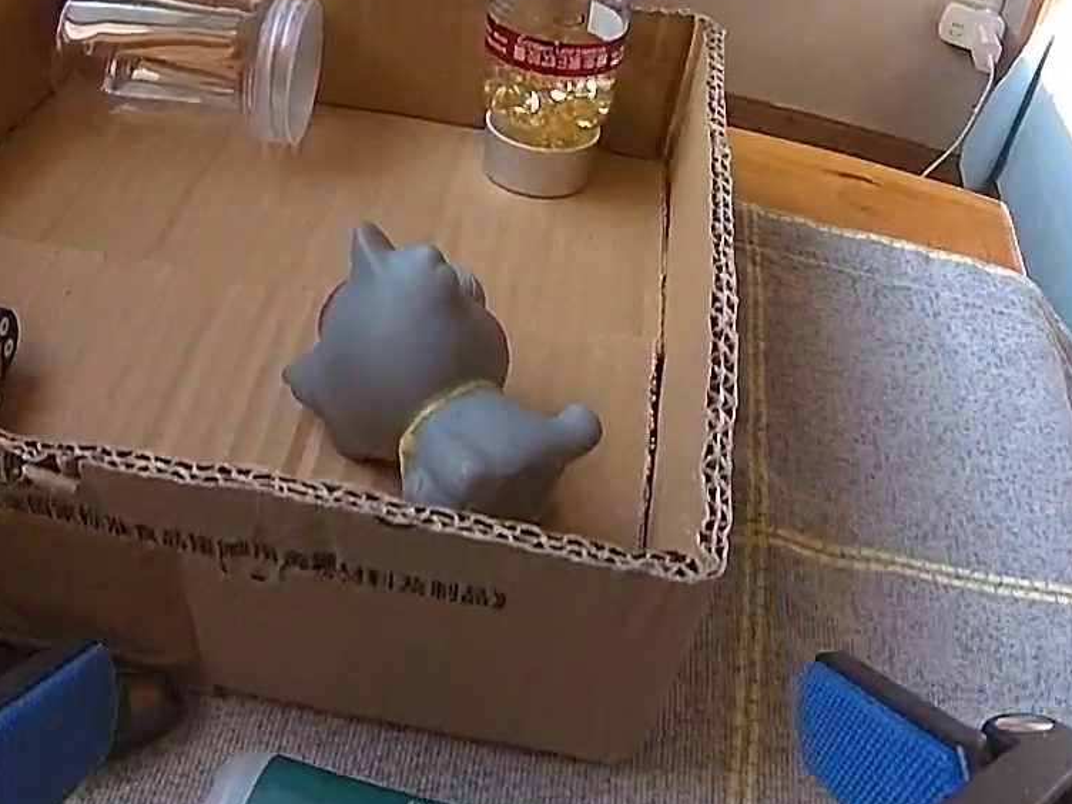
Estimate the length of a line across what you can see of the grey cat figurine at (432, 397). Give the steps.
True size ≈ 4.3 cm
Edges: (384, 464), (492, 315)
Size in the image = sqrt((492 - 384)^2 + (464 - 315)^2) = 184 px
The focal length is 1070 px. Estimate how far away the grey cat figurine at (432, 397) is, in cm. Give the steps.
Distance from the camera = focal length * true size / size in the image = 1070 * 4.3 / 184 = 25.0 cm
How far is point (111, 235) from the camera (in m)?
0.326
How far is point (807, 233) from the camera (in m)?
0.387
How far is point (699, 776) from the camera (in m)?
0.231
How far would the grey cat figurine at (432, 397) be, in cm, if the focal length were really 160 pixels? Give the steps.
Distance from the camera = focal length * true size / size in the image = 160 * 4.3 / 184 = 3.7 cm
